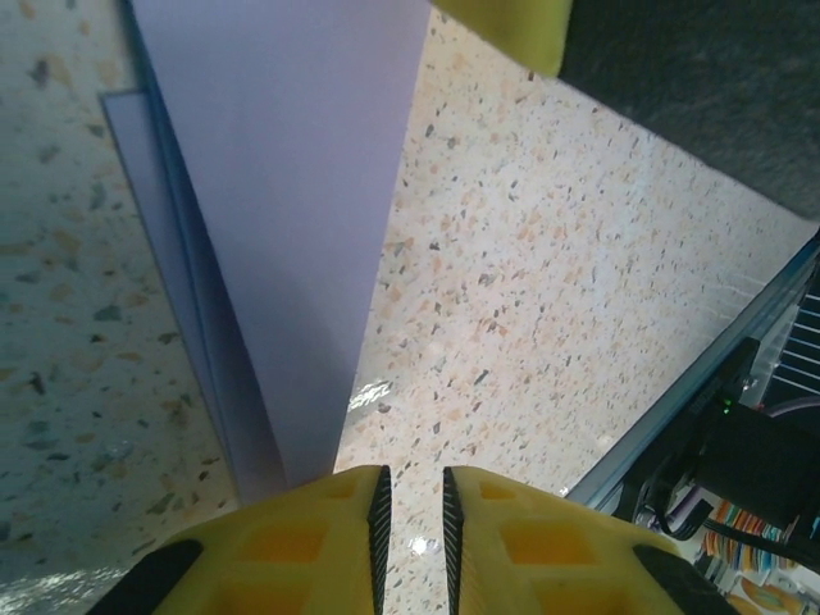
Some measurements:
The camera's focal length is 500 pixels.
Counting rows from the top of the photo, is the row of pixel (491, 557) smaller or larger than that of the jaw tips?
larger
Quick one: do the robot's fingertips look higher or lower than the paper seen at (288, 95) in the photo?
lower
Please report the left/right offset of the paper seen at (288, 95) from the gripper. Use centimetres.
1.8 left
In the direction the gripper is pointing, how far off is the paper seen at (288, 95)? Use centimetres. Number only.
0.7
